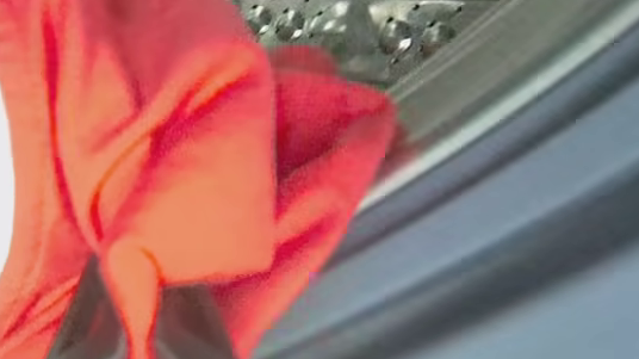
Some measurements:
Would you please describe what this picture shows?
A gripper is holding a bright orange-red cloth at the opening of a washing machine, with the grey door seal and part of the metal drum in view.

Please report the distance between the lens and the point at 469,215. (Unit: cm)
13.1 cm

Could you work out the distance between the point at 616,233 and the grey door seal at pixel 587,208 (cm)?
0.7 cm

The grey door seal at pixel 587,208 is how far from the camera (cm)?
12.2 cm

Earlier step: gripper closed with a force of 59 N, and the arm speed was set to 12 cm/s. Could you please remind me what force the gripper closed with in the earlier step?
The gripper closed with a force of 59 N.

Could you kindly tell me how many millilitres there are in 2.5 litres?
There are 2,500 millilitres in 2.5 litres.

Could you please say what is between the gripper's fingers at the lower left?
An orange-red cloth

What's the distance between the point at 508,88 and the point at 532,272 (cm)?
3.8 cm

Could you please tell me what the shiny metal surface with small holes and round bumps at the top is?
A washing machine drum

